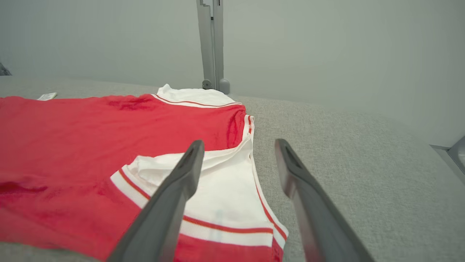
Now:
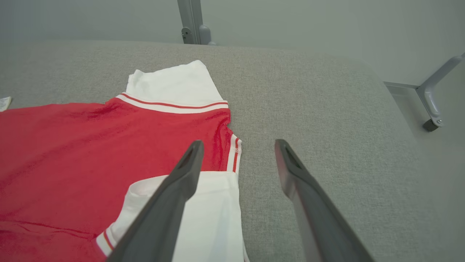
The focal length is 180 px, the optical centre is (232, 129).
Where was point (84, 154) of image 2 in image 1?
[61, 211]
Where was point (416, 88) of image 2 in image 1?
[447, 149]
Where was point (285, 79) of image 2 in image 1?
[317, 135]
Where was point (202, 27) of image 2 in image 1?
[222, 80]
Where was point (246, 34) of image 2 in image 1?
[265, 89]
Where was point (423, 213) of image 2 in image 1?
out of view
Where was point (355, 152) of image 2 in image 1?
[426, 238]
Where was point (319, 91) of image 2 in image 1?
[361, 150]
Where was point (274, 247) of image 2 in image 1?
out of view
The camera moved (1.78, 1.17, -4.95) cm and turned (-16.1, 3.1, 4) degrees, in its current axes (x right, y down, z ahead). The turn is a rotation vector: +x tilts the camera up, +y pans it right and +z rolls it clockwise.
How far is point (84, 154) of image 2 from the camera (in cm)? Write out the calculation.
In image 1: (61, 211)
Lens distortion: too large to triangulate
Estimated depth ≈ 22.2 cm
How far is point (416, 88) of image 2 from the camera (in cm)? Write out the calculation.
In image 1: (447, 149)
Lens distortion: too large to triangulate
Estimated depth ≈ 76.9 cm
